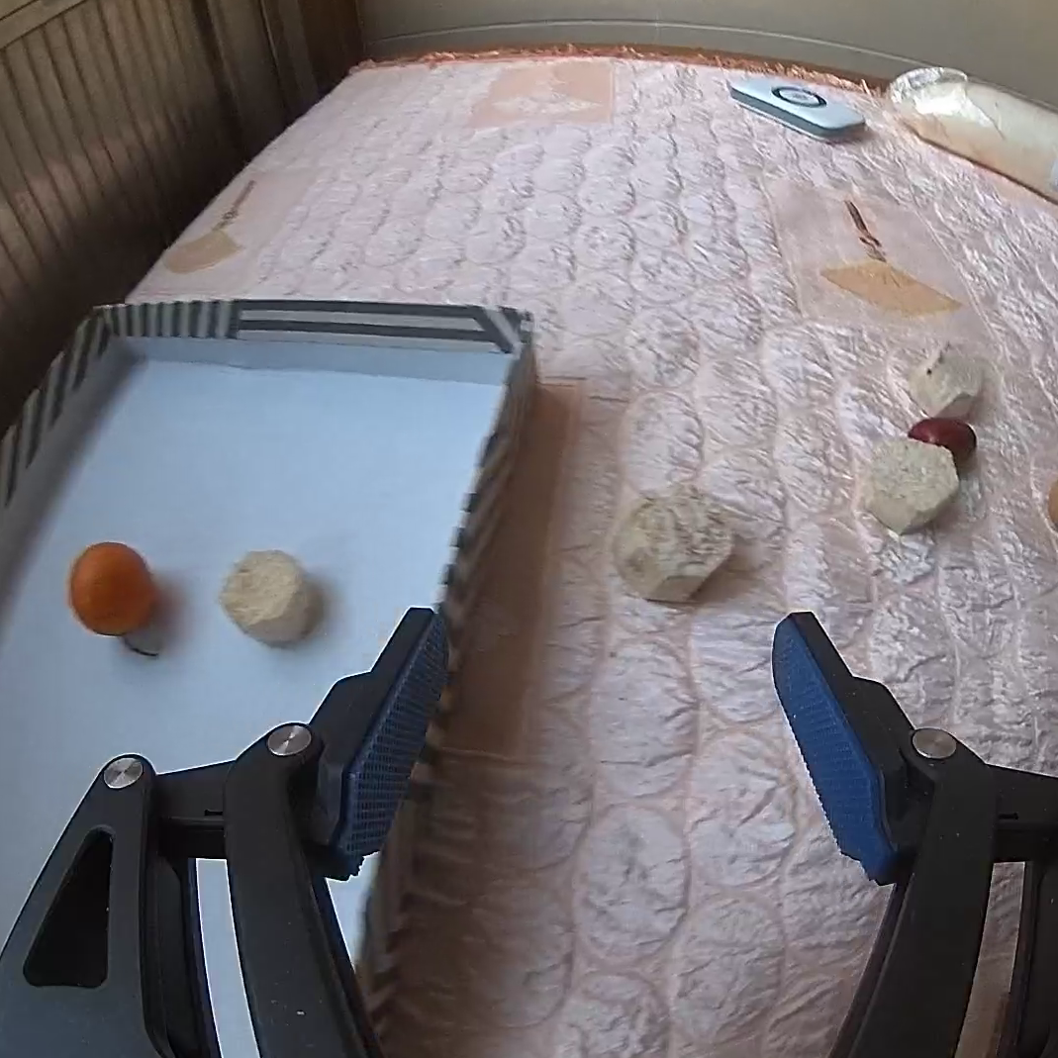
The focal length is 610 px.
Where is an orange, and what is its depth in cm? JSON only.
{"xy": [112, 591], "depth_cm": 14.6}
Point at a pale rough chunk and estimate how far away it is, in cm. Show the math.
Position in the image: (673, 541)
Edge pixels: (628, 588), (713, 499)
Span in pixels = √((713 − 628)² + (588 − 499)²) = 123 px
Real span ≈ 3.6 cm
Depth = focal length × real span / span in pixels = 610 × 3.6 / 123 = 17.9 cm
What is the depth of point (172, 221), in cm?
42.0
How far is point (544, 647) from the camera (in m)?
0.17
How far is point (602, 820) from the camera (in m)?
0.14
